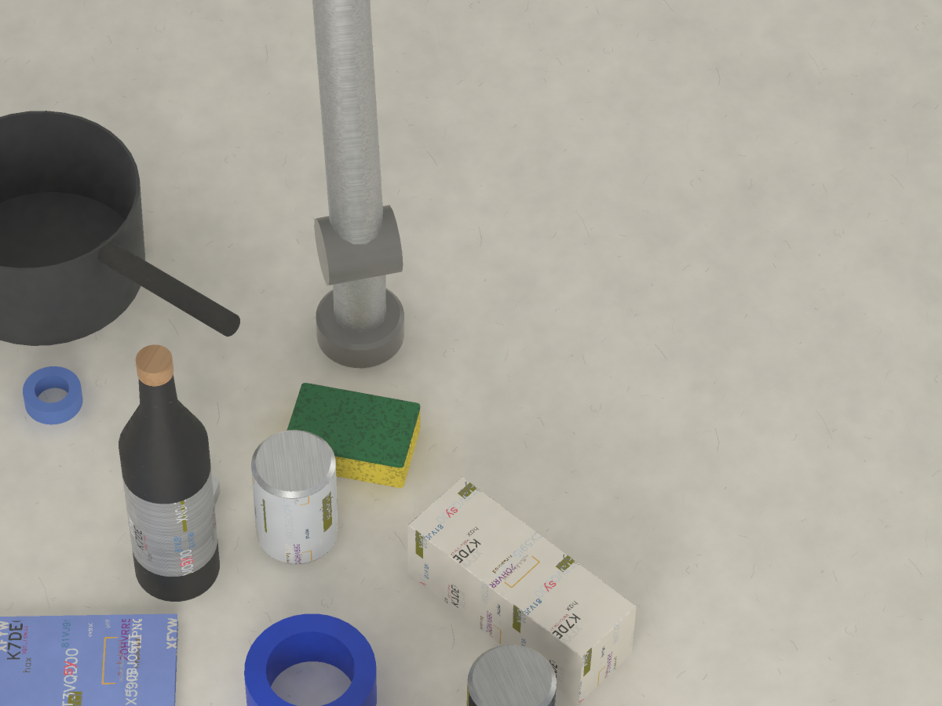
**Tell me how far into the scene the sponge at (360, 431) sits, measured from the camera. Answer in meters. Answer in JSON.**
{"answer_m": 2.70}

**Range to the spot at pixel (404, 66), in meters? Answer in JSON.**
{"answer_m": 3.04}

**Guess how far the can at (295, 496) is from the lens. Answer in meters. Answer in JSON.**
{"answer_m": 2.57}

**Give the depth of the bottle at (168, 487) relative to the camera. Answer in meters. Answer in JSON.**
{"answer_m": 2.49}

**The spot at pixel (476, 689) is how far from the camera, in meters? Answer in JSON.**
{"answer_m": 2.45}

**Checking: how far is the sponge at (360, 431) from the box at (520, 587), in meters? Answer in JSON.**
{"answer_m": 0.25}

**Tell me the distance between the camera and the box at (520, 587). Answer in meters. Answer in JSON.**
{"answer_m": 2.55}

**What distance is there between the can at (295, 496) and the bottle at (168, 487), in meters? Answer in JSON.**
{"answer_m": 0.13}

